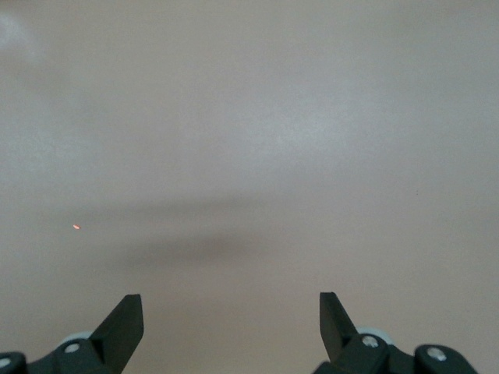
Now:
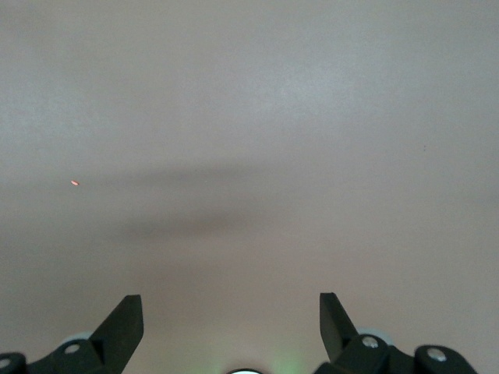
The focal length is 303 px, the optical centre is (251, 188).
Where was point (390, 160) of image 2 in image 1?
[384, 204]
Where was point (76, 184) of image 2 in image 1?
[77, 228]
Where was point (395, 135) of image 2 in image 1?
[388, 180]
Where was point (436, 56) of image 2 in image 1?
[422, 107]
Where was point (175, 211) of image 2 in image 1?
[174, 255]
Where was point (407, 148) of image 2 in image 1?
[400, 192]
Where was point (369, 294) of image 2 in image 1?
hidden
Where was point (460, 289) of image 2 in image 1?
[463, 334]
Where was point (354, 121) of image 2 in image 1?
[348, 167]
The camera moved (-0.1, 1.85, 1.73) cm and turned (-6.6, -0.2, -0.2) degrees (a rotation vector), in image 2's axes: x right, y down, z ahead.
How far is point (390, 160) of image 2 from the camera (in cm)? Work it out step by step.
Same point in image 1: (384, 204)
Lens distortion: small
Without the rotation = (384, 204) rotated by (6.6, 0.2, 0.2) degrees = (385, 170)
Shift in y = 170 - 160 = 10 px
Pixels from centre = 170 - 188 = -18 px
Depth = (focal length * move down - pixels from centre * move ahead) / shift = (303 * 1.85 - (-18) * 1.73) / 10 = (560.55 - (-31.14)) / 10 = 591.69 / 10 = 59.2 cm
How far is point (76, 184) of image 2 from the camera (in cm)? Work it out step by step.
Same point in image 1: (77, 228)
Lens distortion: small
Without the rotation = (77, 228) rotated by (6.6, 0.2, 0.2) degrees = (80, 192)
Shift in y = 192 - 184 = 8 px, too small to triangulate
Depth ~ 61.9 cm
